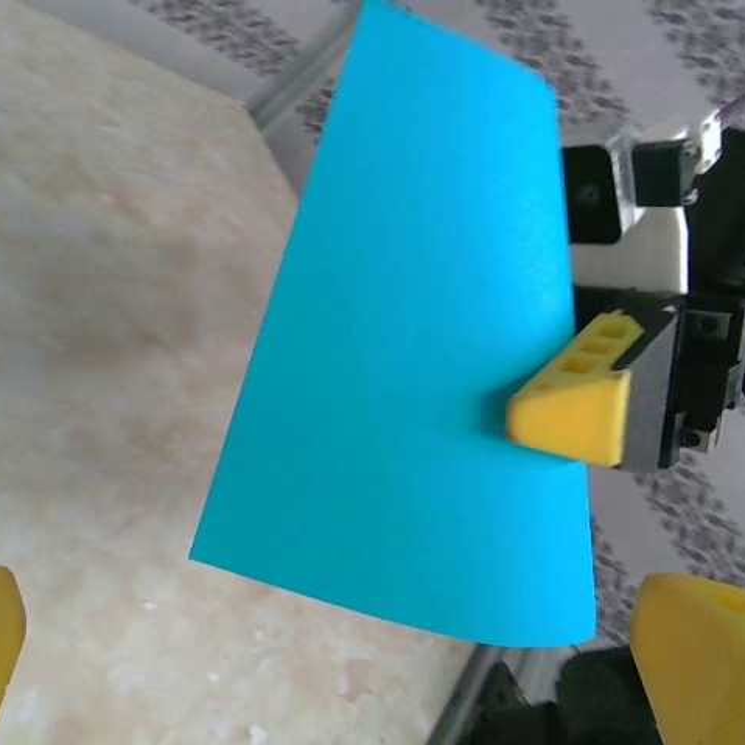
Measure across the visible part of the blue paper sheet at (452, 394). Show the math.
Actual span ≈ 17.4 cm
Endpoints: (384, 616), (548, 89)
Span in the image = √((548 − 384)² + (616 − 89)²) = 552 px
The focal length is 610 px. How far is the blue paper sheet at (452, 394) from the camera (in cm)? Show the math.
Depth = focal length × actual span ÷ span in the image = 610 × 17.4 ÷ 552 = 19.2 cm
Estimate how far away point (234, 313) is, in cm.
55.2
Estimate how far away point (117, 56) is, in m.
0.622
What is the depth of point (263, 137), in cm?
90.4
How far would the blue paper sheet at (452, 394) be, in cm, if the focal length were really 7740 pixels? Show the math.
Depth = focal length × actual span ÷ span in the image = 7740 × 17.4 ÷ 552 = 244.0 cm
